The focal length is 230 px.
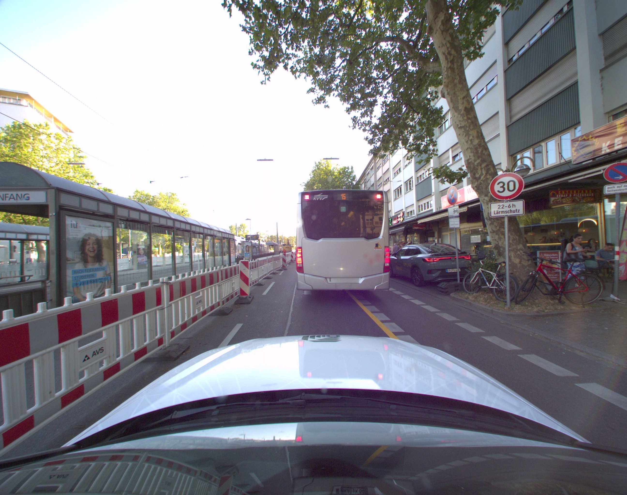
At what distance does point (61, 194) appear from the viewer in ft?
14.8

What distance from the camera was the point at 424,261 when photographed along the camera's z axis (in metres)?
8.34

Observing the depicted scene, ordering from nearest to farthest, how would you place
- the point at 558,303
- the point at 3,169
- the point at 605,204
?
1. the point at 3,169
2. the point at 558,303
3. the point at 605,204

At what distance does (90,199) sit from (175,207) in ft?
202

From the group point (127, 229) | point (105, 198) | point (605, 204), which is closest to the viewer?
point (127, 229)

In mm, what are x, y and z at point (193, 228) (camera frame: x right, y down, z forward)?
(-5389, -770, 10127)

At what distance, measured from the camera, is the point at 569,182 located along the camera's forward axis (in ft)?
27.7

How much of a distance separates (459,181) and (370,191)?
9.15ft

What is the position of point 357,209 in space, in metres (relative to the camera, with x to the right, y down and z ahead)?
(1.03, -0.96, 6.15)

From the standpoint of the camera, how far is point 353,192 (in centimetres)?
624

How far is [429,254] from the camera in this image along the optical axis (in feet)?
27.1

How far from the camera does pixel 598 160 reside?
6465mm

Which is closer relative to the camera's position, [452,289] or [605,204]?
[452,289]

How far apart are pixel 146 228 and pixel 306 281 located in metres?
6.77

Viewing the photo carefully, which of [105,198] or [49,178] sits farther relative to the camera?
[105,198]

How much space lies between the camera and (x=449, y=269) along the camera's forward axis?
8.06 metres

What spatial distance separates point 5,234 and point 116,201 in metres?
9.93

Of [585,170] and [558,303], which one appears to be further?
[585,170]

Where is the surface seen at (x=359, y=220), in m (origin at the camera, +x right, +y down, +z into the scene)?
(1.08, -0.68, 6.16)

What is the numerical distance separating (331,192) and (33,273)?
1823cm

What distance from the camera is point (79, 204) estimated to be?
15.8ft

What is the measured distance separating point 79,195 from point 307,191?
16.0ft

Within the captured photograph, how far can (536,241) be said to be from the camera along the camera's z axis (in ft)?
54.2
